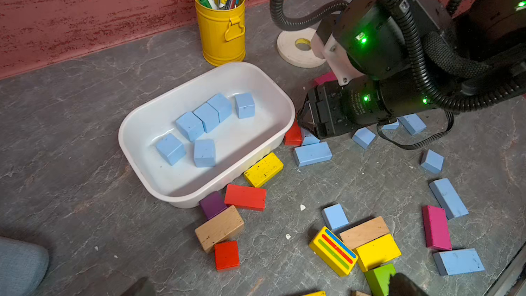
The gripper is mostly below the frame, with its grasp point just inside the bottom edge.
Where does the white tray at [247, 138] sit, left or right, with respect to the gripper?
For the white tray, it's left.

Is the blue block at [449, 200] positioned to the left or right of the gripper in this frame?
Right, I think.

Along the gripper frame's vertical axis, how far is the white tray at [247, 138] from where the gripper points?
In the gripper's own frame, the vertical correction needed to align with the white tray at [247, 138] is 8.1 cm down.

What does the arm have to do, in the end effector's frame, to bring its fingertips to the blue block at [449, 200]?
You'd move 28.9 cm to the right, 15.1 cm down and 24.8 cm forward.

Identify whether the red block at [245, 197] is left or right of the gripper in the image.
For the red block at [245, 197], it's left.

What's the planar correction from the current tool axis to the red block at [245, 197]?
To line the gripper up with the red block at [245, 197] in its own frame, it should move 4.0 cm to the left and 12.8 cm down.

